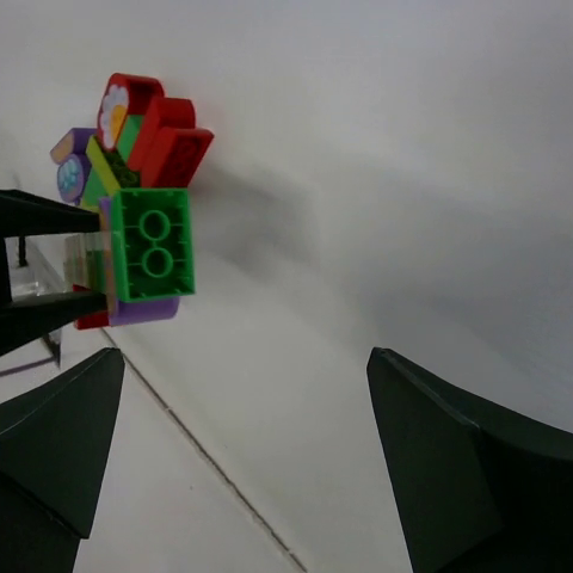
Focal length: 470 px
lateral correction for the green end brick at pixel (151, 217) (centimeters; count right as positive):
-4.1
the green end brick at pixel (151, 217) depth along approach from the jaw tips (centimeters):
7.7
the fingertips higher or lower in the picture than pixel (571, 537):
higher
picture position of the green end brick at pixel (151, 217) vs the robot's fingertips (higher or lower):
higher
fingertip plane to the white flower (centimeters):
26.1
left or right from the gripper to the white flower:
left
